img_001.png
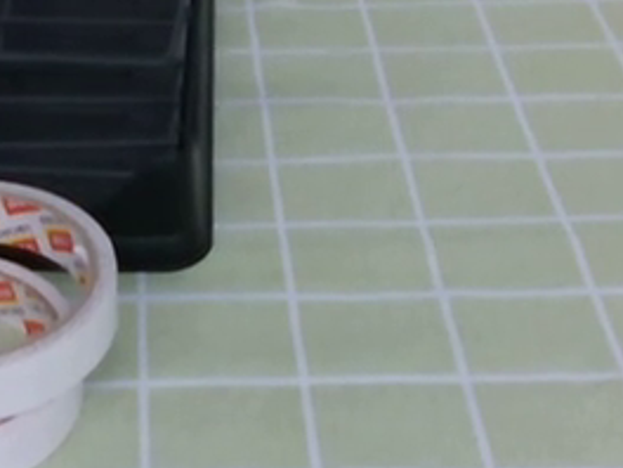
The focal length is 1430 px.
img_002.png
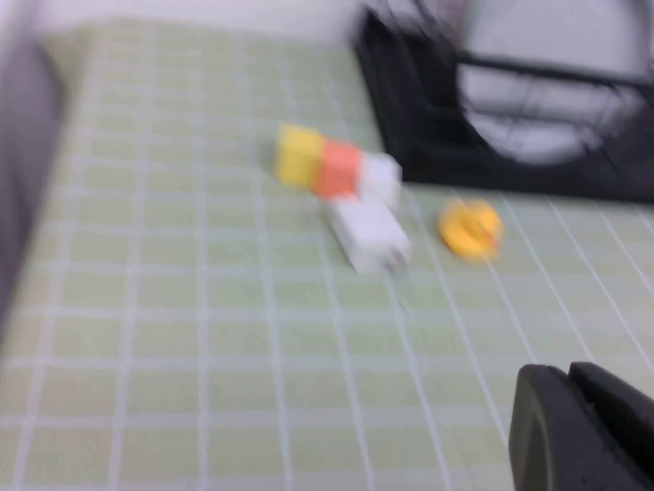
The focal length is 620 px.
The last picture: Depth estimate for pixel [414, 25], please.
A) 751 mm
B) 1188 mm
A

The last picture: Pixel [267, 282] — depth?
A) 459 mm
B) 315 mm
A

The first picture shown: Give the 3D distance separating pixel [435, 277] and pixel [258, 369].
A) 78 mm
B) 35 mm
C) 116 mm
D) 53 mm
A

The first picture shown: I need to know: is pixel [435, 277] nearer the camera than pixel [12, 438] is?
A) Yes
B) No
B

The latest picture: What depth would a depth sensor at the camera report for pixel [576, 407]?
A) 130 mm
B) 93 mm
B

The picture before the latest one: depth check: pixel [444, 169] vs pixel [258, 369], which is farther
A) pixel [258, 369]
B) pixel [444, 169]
B

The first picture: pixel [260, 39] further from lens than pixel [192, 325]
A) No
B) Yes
B

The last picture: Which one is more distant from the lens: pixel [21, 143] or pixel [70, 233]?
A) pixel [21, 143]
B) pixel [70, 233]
A

